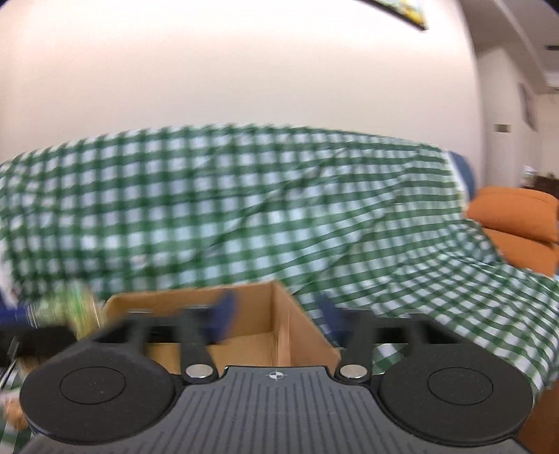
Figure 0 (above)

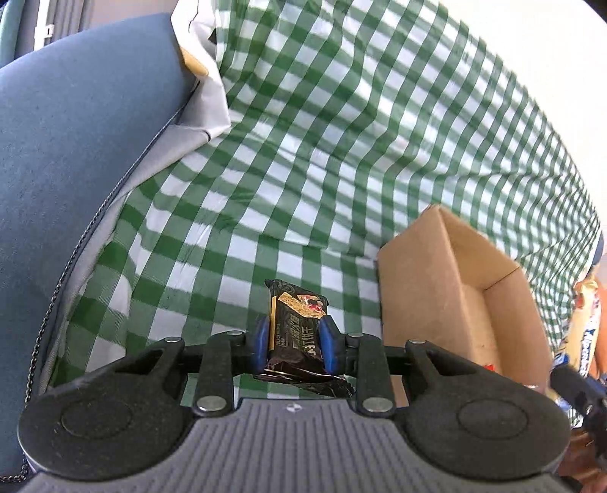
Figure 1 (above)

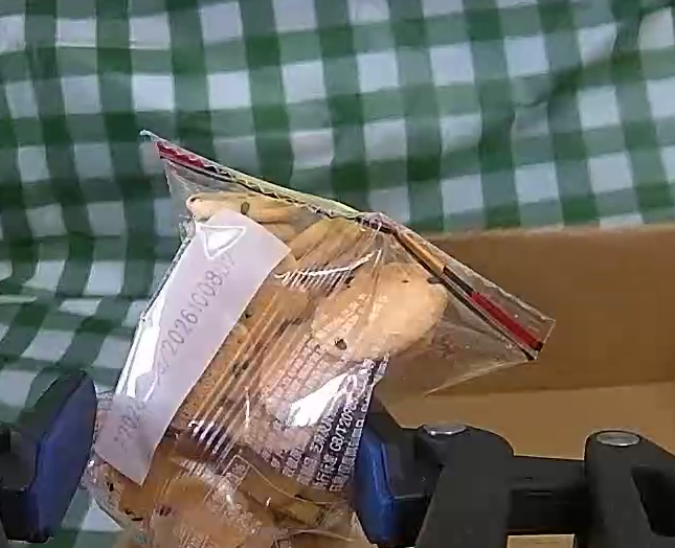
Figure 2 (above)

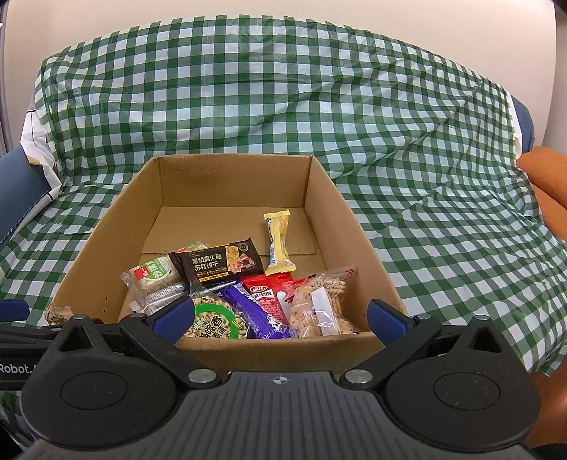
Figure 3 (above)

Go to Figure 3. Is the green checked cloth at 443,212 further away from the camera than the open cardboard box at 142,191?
Yes.
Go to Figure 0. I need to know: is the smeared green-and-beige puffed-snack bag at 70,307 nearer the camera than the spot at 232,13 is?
Yes.
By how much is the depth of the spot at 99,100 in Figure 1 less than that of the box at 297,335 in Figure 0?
177 millimeters.
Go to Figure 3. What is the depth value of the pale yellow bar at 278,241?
Around 364 millimeters.
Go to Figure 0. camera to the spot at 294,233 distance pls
Around 689 millimeters.
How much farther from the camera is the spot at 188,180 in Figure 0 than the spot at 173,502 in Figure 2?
502 millimeters.
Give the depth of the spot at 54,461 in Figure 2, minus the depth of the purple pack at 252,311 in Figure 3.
-155 millimeters.
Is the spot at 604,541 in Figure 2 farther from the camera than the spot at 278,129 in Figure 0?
No.
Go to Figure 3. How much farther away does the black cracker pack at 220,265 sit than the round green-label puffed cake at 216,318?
Around 67 millimeters.
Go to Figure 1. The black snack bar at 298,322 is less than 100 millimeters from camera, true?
No.
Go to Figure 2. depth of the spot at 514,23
Around 612 millimeters.
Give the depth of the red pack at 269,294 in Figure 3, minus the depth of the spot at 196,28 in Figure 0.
-372 millimeters.
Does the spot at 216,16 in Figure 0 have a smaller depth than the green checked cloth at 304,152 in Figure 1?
No.
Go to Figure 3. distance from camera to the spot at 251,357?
Around 150 millimeters.
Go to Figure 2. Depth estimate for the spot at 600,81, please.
Around 615 millimeters.
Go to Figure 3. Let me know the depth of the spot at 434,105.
Around 656 millimeters.
